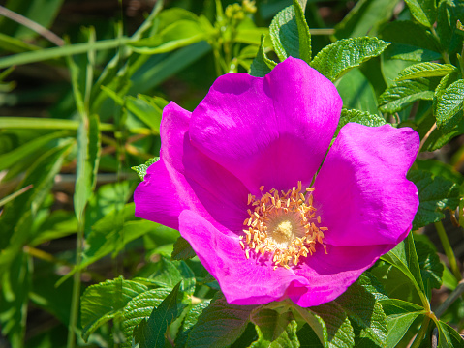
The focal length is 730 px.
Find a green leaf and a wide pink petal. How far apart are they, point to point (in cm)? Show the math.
Green leaf: pixel (347, 55), depth ≈ 20.2 cm
Wide pink petal: pixel (267, 124), depth ≈ 20.4 cm
Offset across the image ≈ 2.9 cm
Depth offset = 20.4 - 20.2 = 0.2 cm
Distance = √(offset across the image² + depth offset²) = √(2.9² + 0.2²) = 2.9 cm
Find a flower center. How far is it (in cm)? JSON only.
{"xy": [282, 226], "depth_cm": 22.4}
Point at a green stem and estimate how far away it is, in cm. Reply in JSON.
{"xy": [448, 249], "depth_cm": 25.6}
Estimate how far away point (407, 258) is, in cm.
19.9
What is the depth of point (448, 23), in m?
0.22
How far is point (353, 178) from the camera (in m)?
0.20
